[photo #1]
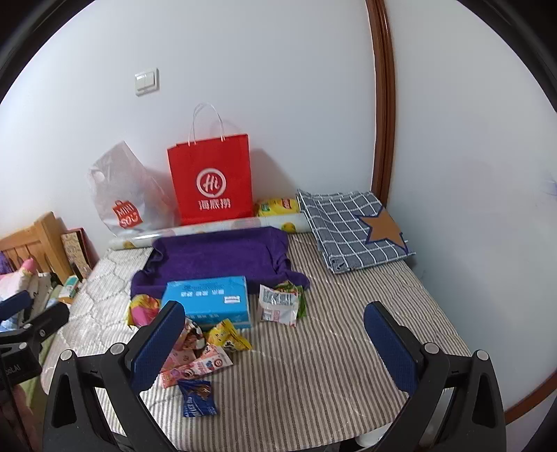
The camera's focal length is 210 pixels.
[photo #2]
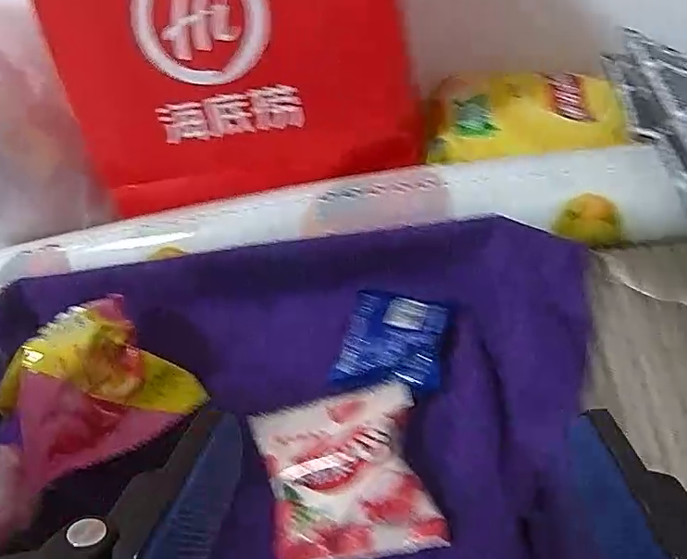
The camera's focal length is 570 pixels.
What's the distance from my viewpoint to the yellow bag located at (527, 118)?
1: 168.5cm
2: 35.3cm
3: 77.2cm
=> 2
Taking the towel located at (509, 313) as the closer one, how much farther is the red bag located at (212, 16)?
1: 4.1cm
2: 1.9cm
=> 1
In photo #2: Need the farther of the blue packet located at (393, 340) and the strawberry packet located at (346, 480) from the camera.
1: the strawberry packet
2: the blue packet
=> 2
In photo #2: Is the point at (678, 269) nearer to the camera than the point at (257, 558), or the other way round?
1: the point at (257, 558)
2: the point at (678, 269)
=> 1
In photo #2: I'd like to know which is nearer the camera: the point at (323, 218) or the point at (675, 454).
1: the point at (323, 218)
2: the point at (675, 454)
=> 2
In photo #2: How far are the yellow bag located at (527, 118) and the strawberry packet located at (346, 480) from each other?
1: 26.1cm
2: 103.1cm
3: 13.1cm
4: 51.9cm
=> 1
